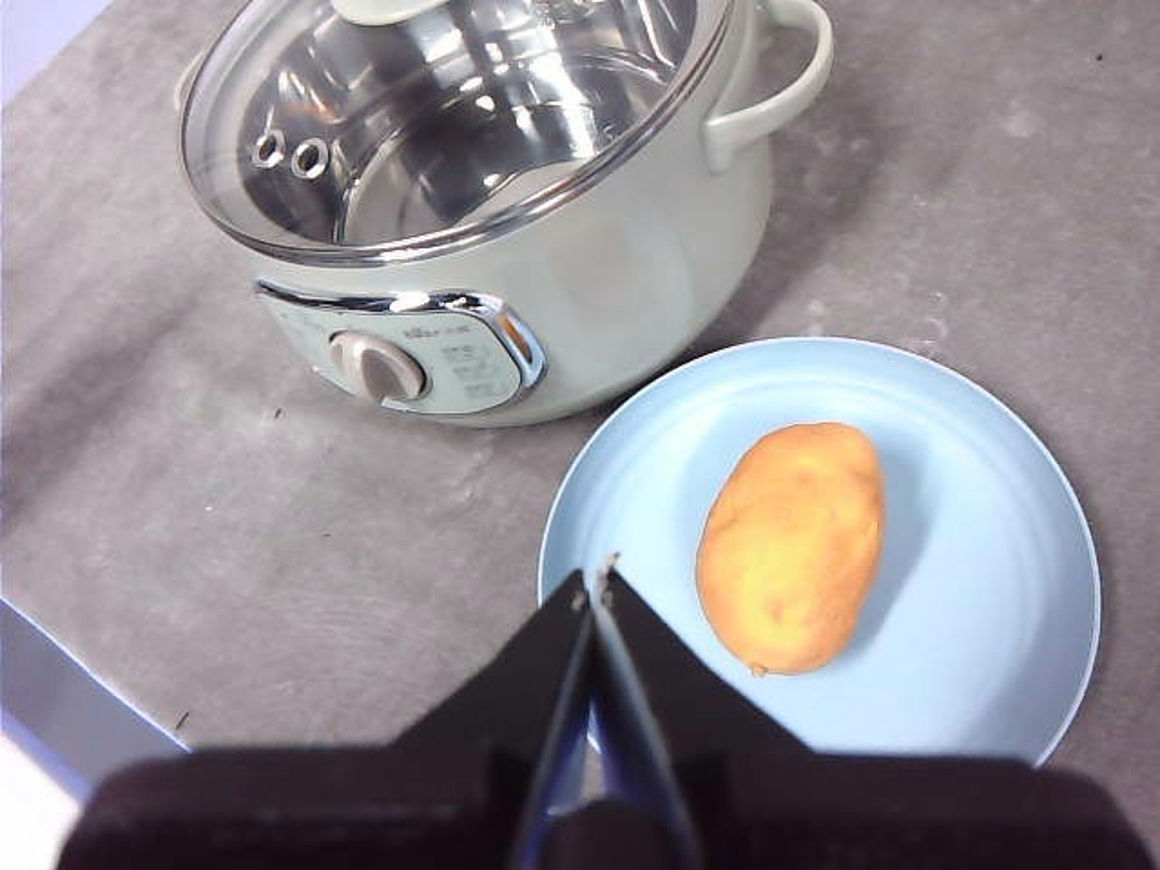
<question>x, y, z in inches of the orange-brown oval potato relative to the camera (x right, y down, z forward)?</question>
<answer>(2.6, 1.5, 10.8)</answer>
